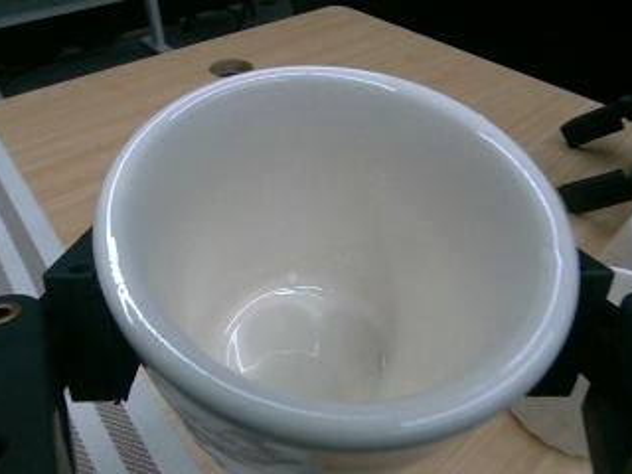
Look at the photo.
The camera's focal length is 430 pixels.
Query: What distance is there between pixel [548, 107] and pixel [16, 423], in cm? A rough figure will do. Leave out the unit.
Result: 50
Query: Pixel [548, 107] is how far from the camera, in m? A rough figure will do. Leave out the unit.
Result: 0.45
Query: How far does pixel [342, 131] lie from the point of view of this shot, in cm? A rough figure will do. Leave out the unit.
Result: 10
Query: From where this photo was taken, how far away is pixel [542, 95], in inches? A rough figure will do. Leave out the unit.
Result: 18
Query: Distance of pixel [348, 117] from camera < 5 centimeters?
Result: no
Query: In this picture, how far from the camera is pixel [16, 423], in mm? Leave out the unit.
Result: 48
